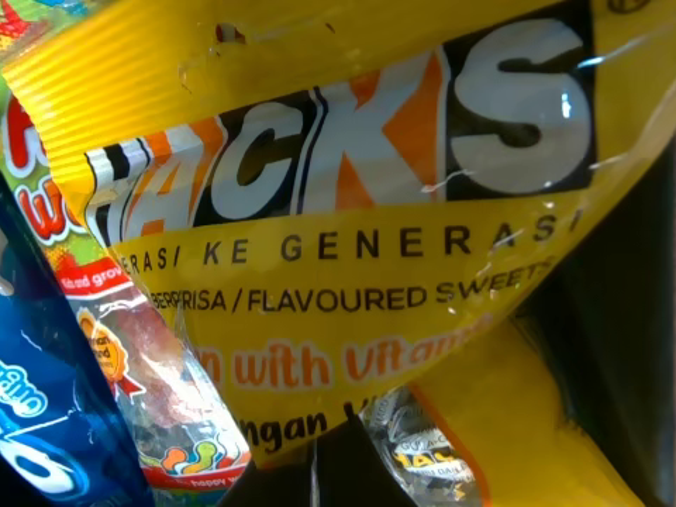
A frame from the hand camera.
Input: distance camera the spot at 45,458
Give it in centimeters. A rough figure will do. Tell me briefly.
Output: Around 14 cm.
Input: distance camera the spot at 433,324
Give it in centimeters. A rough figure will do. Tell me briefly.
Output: Around 8 cm.
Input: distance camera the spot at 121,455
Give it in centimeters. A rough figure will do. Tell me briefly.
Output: Around 15 cm.
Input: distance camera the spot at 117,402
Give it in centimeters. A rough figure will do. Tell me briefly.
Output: Around 14 cm.
